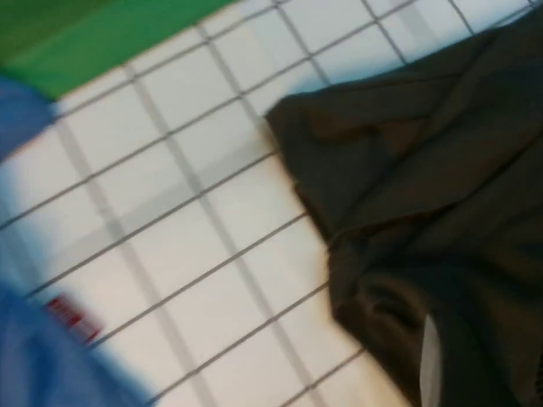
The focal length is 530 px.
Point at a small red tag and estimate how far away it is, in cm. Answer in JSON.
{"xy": [67, 311], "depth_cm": 26.7}
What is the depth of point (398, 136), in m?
0.273
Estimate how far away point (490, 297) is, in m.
0.260
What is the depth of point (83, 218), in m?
0.277
